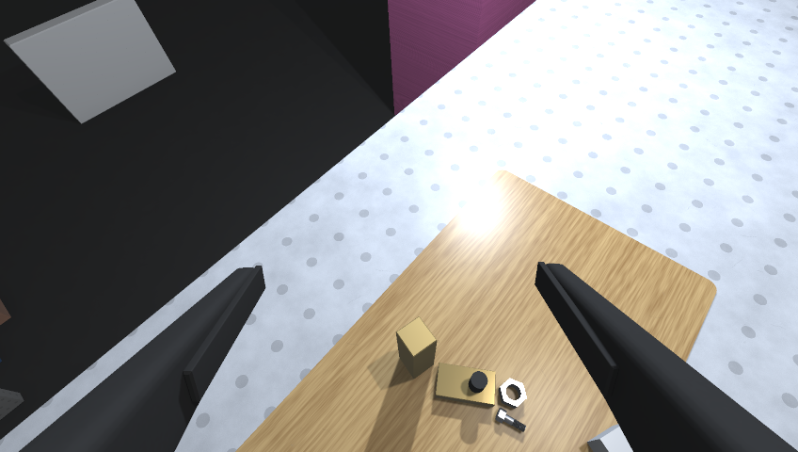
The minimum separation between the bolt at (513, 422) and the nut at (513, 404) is 6 mm.
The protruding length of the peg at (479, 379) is 24 mm.
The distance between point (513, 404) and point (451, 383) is 69 mm.
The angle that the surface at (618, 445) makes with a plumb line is 90 deg.
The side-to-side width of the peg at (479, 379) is 18 mm.
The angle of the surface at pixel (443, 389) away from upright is 90 deg.
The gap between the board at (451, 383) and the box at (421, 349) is 5 mm.
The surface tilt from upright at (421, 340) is 90 deg.
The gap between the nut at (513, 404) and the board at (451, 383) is 5 mm.
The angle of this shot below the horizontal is 56 deg.
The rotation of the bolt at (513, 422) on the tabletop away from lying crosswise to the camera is 30 deg.
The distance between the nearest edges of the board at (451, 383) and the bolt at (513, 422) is 6 mm.
